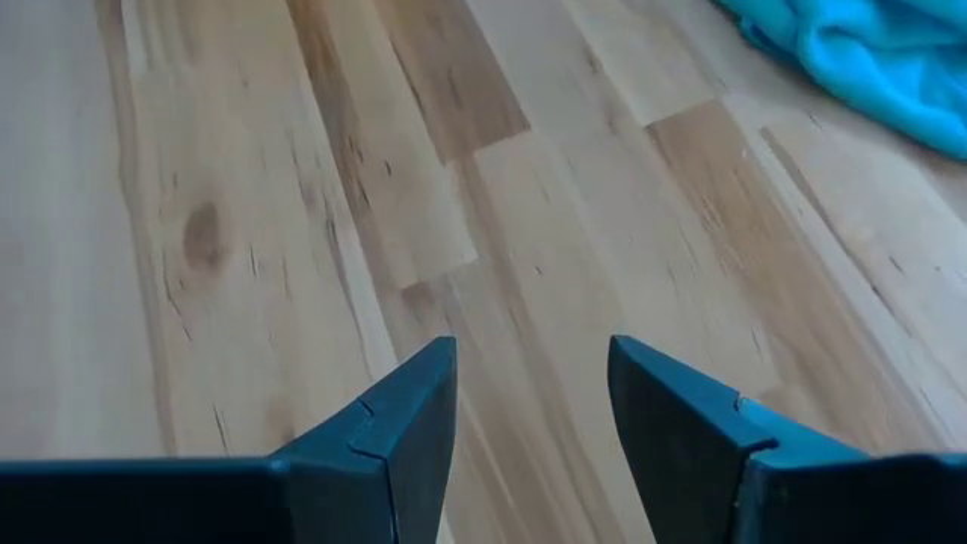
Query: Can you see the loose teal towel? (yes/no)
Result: yes
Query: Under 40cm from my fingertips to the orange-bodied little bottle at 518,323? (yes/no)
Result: I can't see the orange-bodied little bottle here.
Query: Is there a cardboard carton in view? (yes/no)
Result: no
